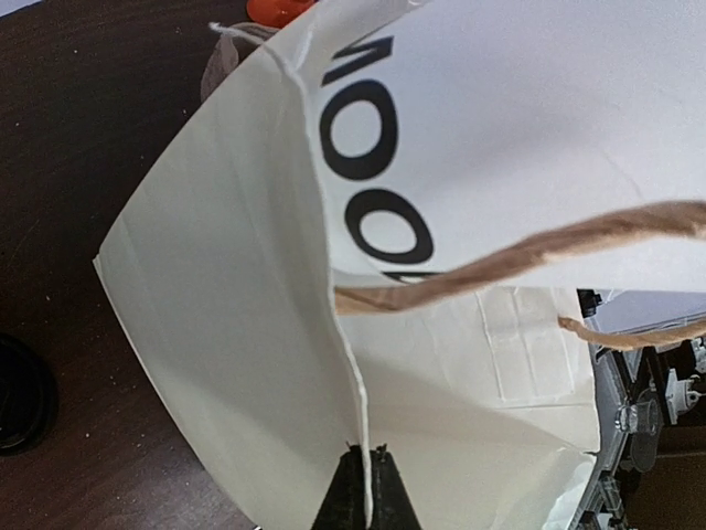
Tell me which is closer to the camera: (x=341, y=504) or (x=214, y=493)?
(x=341, y=504)

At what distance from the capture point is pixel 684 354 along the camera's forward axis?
3.193 feet

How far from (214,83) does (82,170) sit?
0.162 metres

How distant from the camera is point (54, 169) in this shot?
27.3cm

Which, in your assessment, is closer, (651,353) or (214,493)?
(214,493)

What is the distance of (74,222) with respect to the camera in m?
0.278

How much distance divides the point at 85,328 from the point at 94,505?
16.0 centimetres

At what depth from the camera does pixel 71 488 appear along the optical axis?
216 mm

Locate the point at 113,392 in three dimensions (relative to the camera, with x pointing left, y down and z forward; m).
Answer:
(0.220, 0.102, 0.264)

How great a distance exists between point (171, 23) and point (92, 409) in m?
0.479

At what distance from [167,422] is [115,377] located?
6.2 cm

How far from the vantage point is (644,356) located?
3.010 feet

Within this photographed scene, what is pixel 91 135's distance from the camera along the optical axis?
0.301 m

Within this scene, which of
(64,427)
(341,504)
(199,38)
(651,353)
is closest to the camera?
(341,504)

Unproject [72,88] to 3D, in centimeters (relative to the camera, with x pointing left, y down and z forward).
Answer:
(33.0, -21.2, 29.4)

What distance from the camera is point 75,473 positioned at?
0.732 ft

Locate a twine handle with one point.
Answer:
(519,260)

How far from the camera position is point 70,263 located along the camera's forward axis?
0.881 ft
